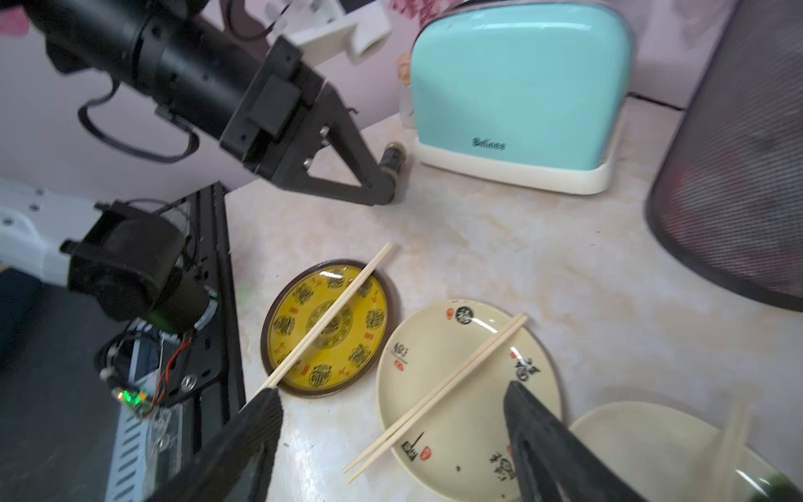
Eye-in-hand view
the yellow plate at (361, 343) distance from fingertips: 215mm
